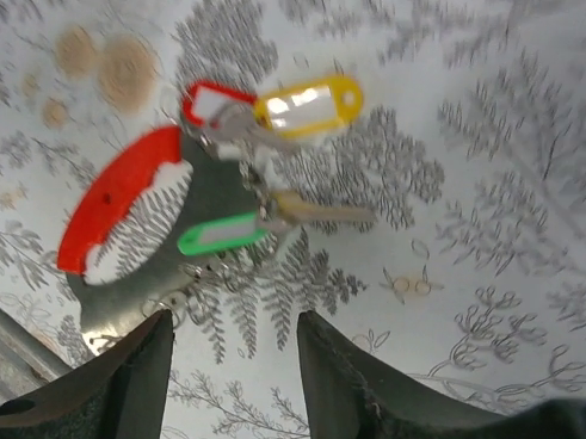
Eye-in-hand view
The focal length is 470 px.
Along the camera's left-right direction, which way would the green tag at (232, 232) have to move to get farther from the yellow tag at (322, 105): right or left?
left

In a photo editor, should I drag the yellow tag at (322, 105) right or left to bring it horizontally closer to the green tag at (232, 232)?
left

